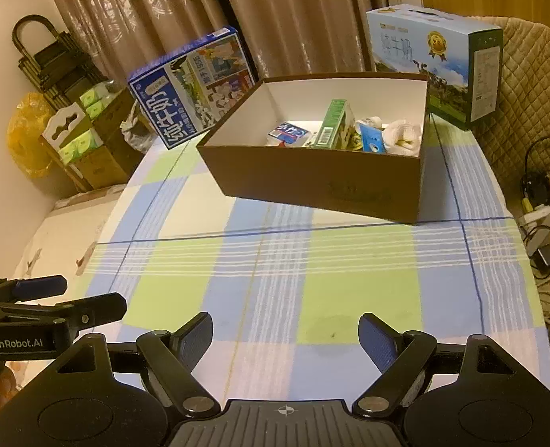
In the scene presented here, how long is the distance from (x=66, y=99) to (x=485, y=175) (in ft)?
6.864

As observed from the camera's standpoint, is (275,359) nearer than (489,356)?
No

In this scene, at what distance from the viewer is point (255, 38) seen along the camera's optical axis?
137.3 centimetres

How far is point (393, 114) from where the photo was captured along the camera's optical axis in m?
0.515

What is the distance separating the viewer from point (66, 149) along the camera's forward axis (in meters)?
1.136

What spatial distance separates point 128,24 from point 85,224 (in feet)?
3.943

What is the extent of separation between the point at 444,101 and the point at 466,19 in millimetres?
186

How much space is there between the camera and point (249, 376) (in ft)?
1.037

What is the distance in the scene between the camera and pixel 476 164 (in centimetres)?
41.5

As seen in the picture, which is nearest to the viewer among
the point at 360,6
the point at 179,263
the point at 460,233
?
the point at 460,233

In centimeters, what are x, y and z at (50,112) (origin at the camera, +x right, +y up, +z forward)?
(-127.8, 65.7, 125.7)

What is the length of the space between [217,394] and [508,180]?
0.890 meters

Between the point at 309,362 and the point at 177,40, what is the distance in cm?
176.6

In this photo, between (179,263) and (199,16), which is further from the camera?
(199,16)

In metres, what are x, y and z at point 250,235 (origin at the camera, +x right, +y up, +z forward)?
(-0.038, -0.019, 0.466)

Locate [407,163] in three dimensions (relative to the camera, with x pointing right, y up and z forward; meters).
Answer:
(0.149, 0.070, 0.312)

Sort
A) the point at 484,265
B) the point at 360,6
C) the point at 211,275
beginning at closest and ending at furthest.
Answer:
the point at 484,265 < the point at 211,275 < the point at 360,6

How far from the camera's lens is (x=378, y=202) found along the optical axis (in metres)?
0.384

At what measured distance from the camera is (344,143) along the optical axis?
1.639 feet

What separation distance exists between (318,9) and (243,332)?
1.546m

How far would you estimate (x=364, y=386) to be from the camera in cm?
27.0

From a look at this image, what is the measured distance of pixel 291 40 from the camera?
1369mm
